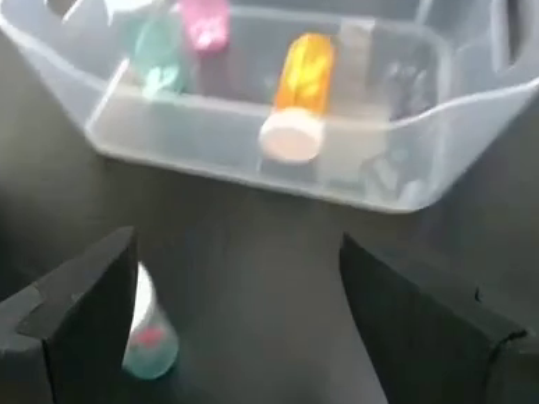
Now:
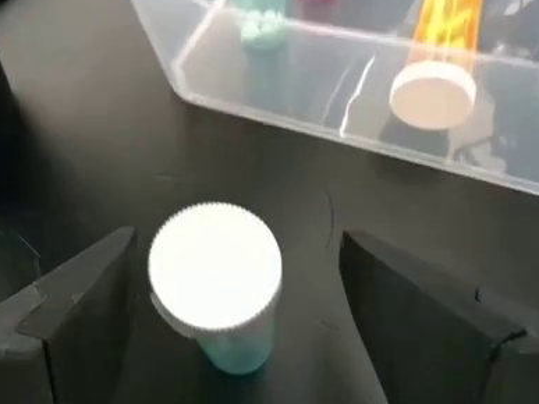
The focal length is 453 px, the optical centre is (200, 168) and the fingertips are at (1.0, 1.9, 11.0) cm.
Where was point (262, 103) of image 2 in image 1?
[165, 150]
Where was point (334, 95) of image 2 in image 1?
[221, 141]
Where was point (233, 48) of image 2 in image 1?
[137, 105]
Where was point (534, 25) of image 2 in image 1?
[379, 65]
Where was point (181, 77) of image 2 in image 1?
[95, 134]
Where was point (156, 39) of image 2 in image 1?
[69, 107]
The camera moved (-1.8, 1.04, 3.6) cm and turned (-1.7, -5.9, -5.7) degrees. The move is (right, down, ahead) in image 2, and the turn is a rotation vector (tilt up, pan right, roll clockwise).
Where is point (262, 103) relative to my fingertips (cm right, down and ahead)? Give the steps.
Same point in image 1: (165, 150)
Lens distortion: small
Without the rotation = (165, 150) rotated by (1.7, 5.9, 5.7) degrees = (214, 136)
Disparity in x = 214 - 262 = -48 px
Pixels from centre = 214 - 200 = 14 px
Depth = (focal length * move right - pixels from centre * move ahead) / disparity = (453 * (-1.8) - 14 * 3.6) / (-48) = (-815.4 - 50.4) / (-48) = -865.8 / (-48) = 18.0 cm
Right of the camera = (x - centre x) * depth / focal length = (262 - 200) * 18.0 / 453 = 2.5 cm
Down from the camera = (y - centre y) * depth / focal length = (103 - 168) * 18.0 / 453 = -2.6 cm
Offset = (right, down, depth) - fingertips = (2.5, -2.6, 18.0) - (1.0, 1.9, 11.0) = (1.5, -4.5, 7.0) cm
Between the fingers? no
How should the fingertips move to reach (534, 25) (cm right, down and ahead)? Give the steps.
Same point in image 1: (379, 65)
Lens distortion: small
Without the rotation = (379, 65) rotated by (1.7, 5.9, 5.7) degrees = (448, 67)
Disparity in x = 448 - 534 = -86 px
Pixels from centre = 448 - 200 = 248 px
Depth = (focal length * move right - pixels from centre * move ahead) / disparity = (453 * (-1.8) - 248 * 3.6) / (-86) = (-815.4 - 892.8) / (-86) = -1708.2 / (-86) = 19.9 cm
Right of the camera ~ 14.9 cm
Down from the camera ~ -6.4 cm
Offset = (right, down, depth) - fingertips = (14.9, -6.4, 19.9) - (1.0, 1.9, 11.0) = (13.9, -8.3, 8.9) cm
Between the fingers? no
